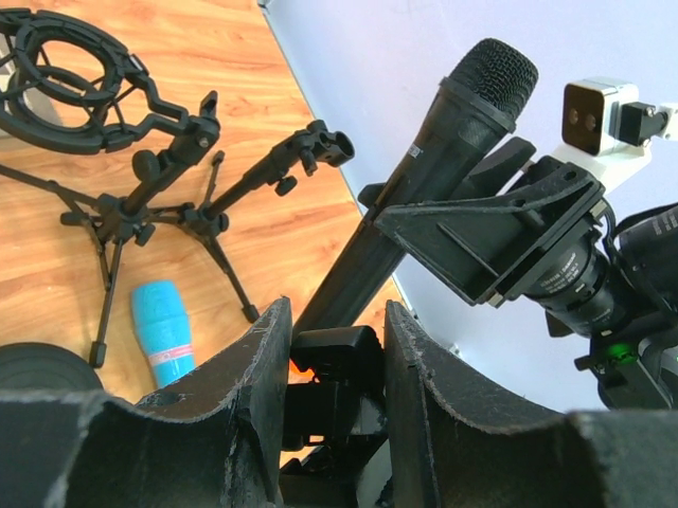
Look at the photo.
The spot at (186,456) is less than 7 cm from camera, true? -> yes
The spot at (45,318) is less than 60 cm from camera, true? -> yes
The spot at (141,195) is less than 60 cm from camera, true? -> yes
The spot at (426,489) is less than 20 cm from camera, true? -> yes
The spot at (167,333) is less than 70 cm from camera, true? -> yes
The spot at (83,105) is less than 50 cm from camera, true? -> yes
